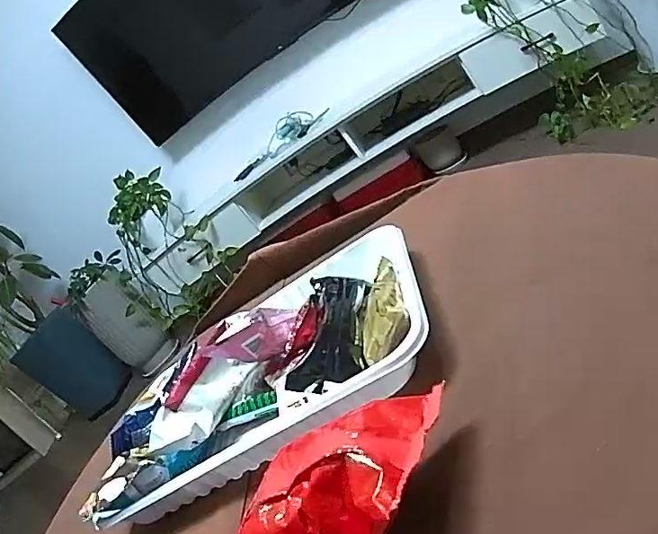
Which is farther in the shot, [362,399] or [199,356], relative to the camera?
[199,356]

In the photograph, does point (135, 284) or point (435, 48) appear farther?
point (135, 284)

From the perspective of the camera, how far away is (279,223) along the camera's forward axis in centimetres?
220.0

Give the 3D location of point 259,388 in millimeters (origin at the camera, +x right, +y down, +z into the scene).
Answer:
(-45, 77, 346)

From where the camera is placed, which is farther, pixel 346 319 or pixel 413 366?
pixel 346 319

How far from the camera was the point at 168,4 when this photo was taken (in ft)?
6.594

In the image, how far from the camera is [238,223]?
83.64 inches

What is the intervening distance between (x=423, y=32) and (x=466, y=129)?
42.6 cm

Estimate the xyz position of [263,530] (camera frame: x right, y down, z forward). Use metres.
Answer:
(-0.028, 0.109, 0.209)

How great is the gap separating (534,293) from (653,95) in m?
1.712

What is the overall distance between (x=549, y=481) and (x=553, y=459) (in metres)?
0.010

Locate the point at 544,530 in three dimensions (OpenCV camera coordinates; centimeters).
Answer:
(7.7, 8.9, 16.6)

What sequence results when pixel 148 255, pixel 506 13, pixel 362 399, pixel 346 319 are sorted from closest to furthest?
pixel 362 399, pixel 346 319, pixel 506 13, pixel 148 255

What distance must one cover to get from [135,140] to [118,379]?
111.9 centimetres

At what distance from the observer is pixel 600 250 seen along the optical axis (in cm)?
28.1

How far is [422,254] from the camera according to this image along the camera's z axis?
1.372ft

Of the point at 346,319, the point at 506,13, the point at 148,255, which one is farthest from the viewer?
the point at 148,255

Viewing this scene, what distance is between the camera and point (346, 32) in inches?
80.23

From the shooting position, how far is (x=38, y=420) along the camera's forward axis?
2.763 metres

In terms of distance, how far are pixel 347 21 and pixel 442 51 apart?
0.421 m

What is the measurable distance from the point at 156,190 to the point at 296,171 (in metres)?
0.584

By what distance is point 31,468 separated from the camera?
9.060 ft

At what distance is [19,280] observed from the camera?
8.068ft
